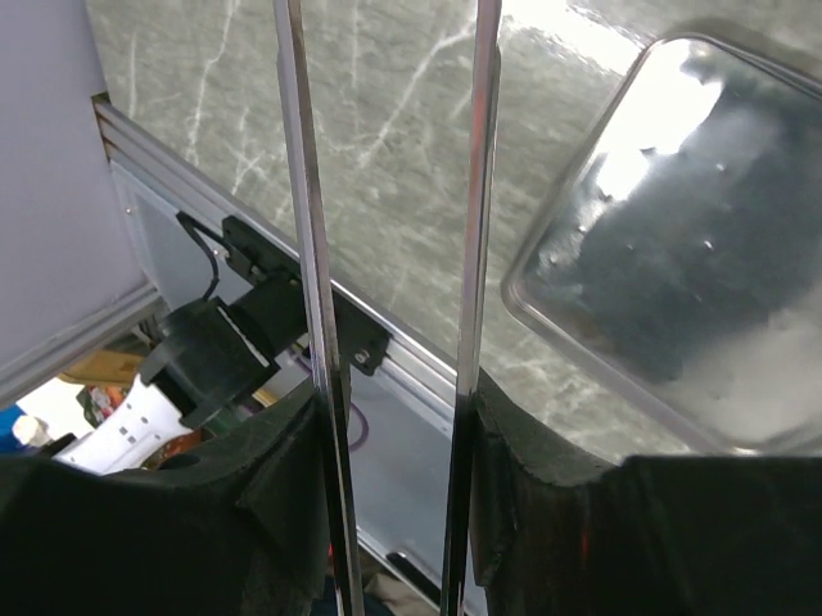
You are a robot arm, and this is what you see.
1. Trimming a strip off just one side edge, which side, right or left, would you crop to cut out the lid at column 669, row 268 but keep the thin shiny metal strip at column 292, row 69?
a) left
b) right
b
2. If x-coordinates increased from the right edge toward the left edge, would the thin shiny metal strip at column 292, row 69 have a lower x-coordinate than the lid at column 669, row 268?
a) yes
b) no
b
3. A laser rangefinder at the camera fires one pulse that strikes both the thin shiny metal strip at column 292, row 69 and the lid at column 669, row 268. Does the reflection off the thin shiny metal strip at column 292, row 69 come back earlier?
a) no
b) yes
b
4. With one ping from a sonar on the camera, would it pick up the echo off the thin shiny metal strip at column 292, row 69 before the one off the lid at column 669, row 268?
a) no
b) yes
b
